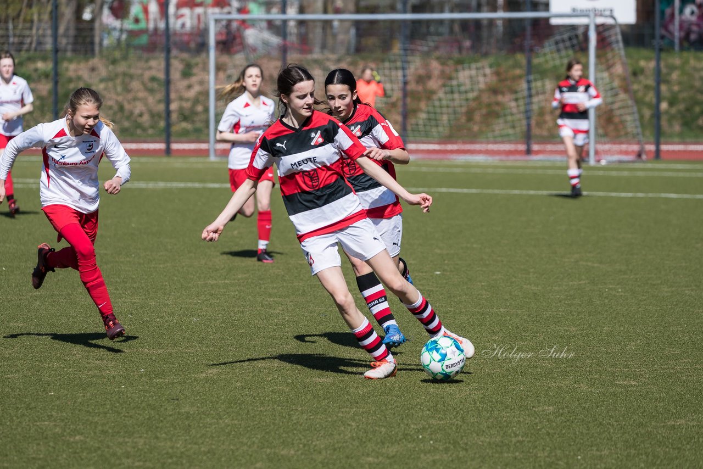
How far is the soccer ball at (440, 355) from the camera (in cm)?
1045.3
